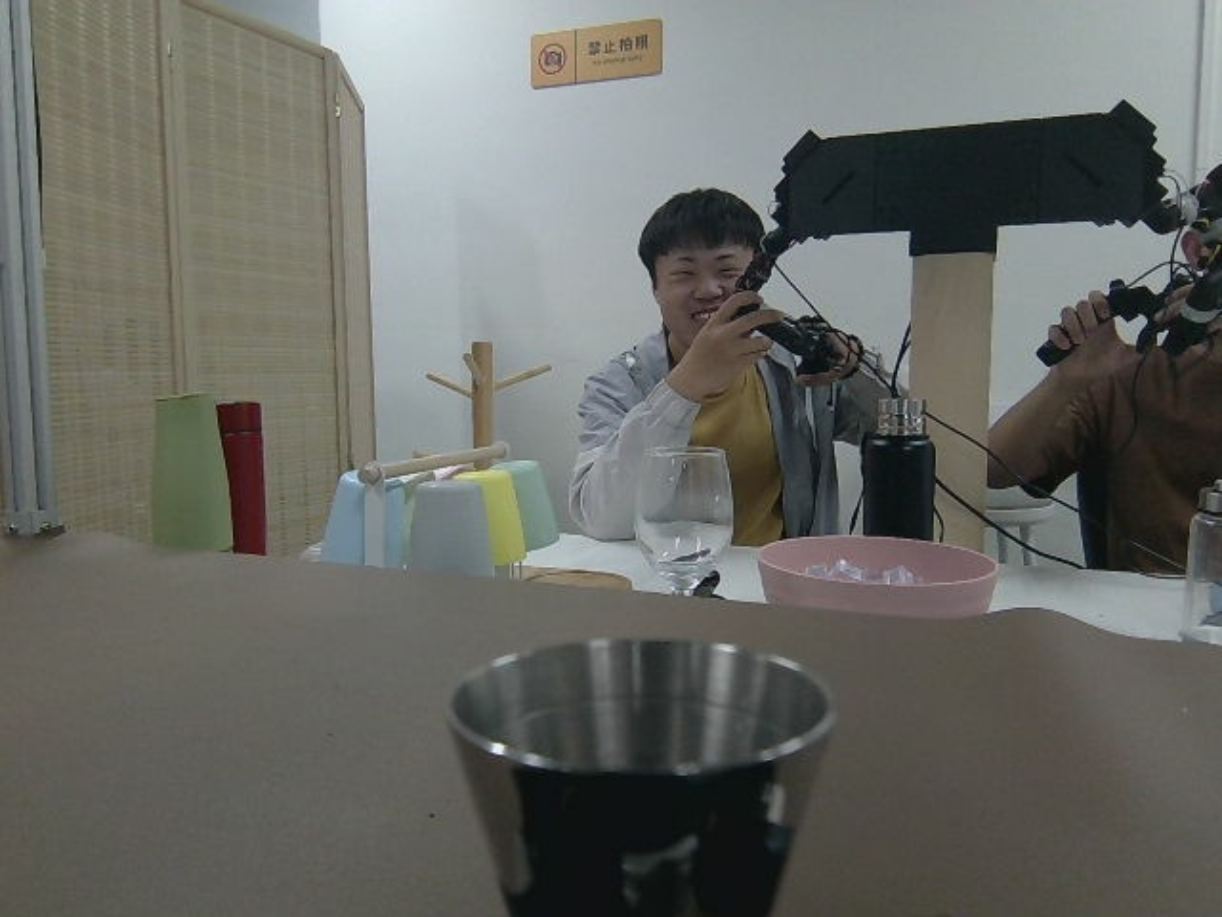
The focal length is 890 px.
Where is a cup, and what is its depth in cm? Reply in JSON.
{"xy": [575, 734], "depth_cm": 12.7}
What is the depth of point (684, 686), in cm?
12.8
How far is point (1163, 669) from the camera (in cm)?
45.3
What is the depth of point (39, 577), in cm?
65.8
